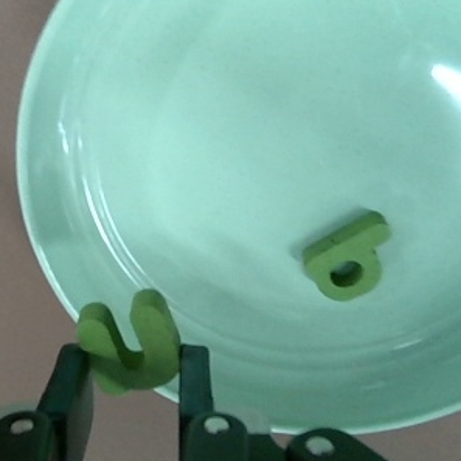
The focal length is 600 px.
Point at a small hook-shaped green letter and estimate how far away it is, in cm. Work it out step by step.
Position in the image: (123, 370)
Opposite edges: (90, 353), (177, 331)
Size in pixels = sqrt((177 - 90)**2 + (353 - 331)**2) = 90 px
True size ~ 2.3 cm
Distance = focal length * true size / size in pixels = 600 * 2.3 / 90 = 15.3 cm
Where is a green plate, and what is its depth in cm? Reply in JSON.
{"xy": [391, 20], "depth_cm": 18.7}
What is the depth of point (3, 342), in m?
0.249
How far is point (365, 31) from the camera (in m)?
0.189
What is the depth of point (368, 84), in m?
0.195
